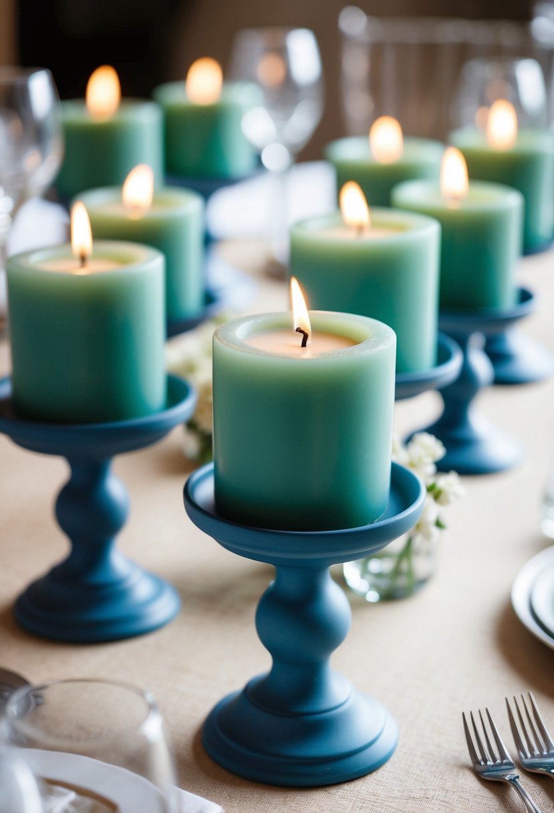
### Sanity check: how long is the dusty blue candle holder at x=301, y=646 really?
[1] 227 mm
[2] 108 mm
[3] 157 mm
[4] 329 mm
[2] 108 mm

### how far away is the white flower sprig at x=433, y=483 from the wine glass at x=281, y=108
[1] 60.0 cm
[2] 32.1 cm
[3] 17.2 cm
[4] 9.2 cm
[1] 60.0 cm

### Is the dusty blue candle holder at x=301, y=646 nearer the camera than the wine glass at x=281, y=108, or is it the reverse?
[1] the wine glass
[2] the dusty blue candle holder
[2] the dusty blue candle holder

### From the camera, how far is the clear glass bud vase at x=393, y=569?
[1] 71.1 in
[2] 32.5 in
[2] 32.5 in

